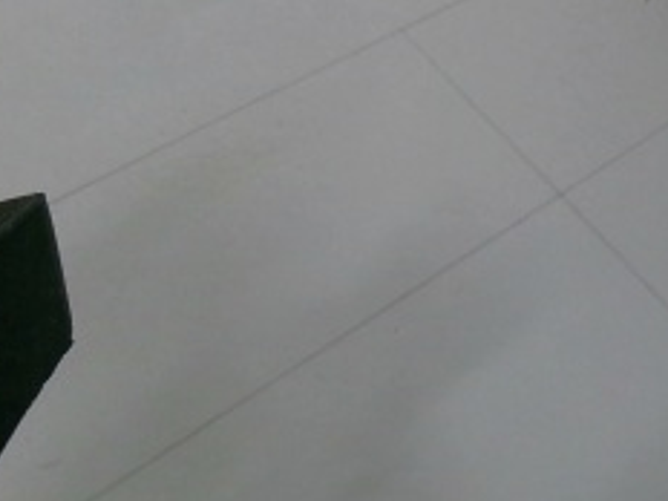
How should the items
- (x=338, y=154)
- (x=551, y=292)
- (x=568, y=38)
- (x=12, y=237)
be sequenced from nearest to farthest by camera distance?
1. (x=12, y=237)
2. (x=551, y=292)
3. (x=338, y=154)
4. (x=568, y=38)

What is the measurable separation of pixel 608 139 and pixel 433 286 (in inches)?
3.59

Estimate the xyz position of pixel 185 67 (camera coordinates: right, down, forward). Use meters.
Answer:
(-0.056, -0.069, 0.239)

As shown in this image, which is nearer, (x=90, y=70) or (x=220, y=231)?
(x=220, y=231)

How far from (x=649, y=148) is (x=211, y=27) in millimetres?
172

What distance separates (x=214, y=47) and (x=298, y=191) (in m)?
0.074

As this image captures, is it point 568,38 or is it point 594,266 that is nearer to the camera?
point 594,266

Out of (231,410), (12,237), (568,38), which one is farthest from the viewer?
(568,38)

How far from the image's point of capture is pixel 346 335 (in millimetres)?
190

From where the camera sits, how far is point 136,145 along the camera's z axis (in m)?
0.221

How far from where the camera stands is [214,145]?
8.74 inches

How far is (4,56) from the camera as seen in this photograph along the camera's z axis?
238 mm

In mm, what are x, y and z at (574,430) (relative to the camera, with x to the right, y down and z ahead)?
(70, 52, 179)

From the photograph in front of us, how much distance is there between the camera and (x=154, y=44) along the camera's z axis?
0.243m

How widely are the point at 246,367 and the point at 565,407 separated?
3.74 inches

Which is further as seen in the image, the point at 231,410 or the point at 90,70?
the point at 90,70

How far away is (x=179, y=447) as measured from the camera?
0.565ft

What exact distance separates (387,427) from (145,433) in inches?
2.70

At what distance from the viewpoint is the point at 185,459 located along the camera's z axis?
171mm

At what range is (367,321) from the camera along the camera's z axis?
19.2 centimetres

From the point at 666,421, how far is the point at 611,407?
0.016 m

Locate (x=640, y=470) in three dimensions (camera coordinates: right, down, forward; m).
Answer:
(0.087, 0.063, 0.174)

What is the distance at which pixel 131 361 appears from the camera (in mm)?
183
